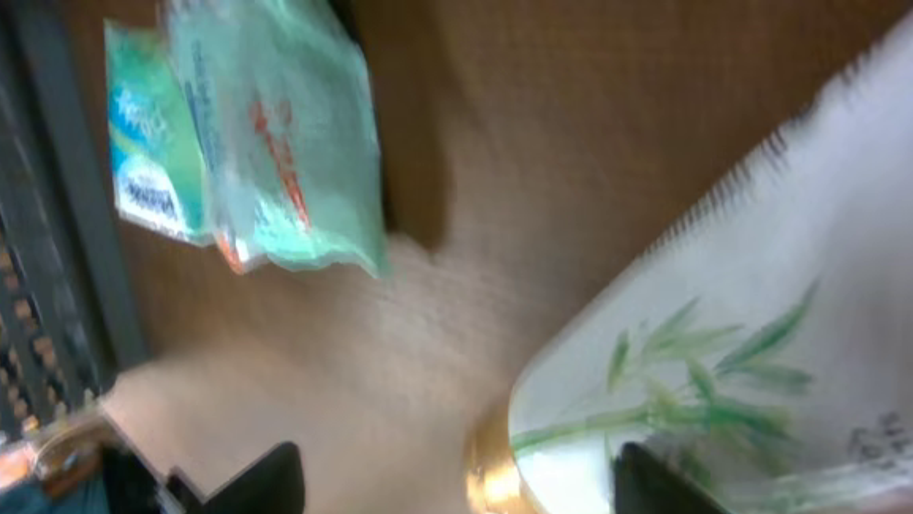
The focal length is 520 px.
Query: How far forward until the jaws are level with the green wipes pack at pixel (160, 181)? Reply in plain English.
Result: Along where the gripper points, the separation between its tips and the green wipes pack at pixel (160, 181) is 12.7 cm.
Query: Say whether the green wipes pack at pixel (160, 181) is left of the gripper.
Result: Yes
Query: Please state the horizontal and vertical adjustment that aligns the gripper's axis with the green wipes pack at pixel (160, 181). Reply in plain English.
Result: To line the gripper up with the green wipes pack at pixel (160, 181) in its own frame, it should move 11.6 cm left and 2.4 cm up.
